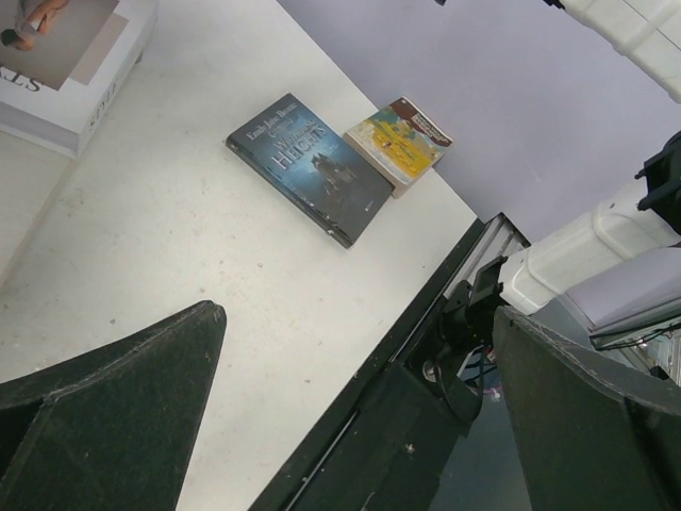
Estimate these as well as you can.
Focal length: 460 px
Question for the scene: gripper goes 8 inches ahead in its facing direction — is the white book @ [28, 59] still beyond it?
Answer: Yes.
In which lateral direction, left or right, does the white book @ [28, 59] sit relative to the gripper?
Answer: Left.
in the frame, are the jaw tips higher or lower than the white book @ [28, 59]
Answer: Lower.
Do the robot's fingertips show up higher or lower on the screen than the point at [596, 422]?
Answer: Higher.
